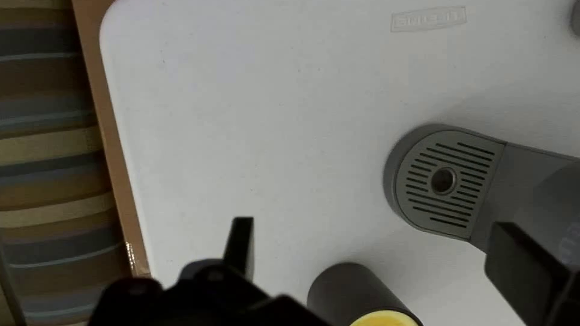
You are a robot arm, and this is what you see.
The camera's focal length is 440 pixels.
more remote of the white worktop located at 270,117 and the coffee machine located at 546,195	The white worktop
the coffee machine located at 546,195–the white worktop located at 270,117 distance	25cm
the surface at 346,209 distance from lens	46cm
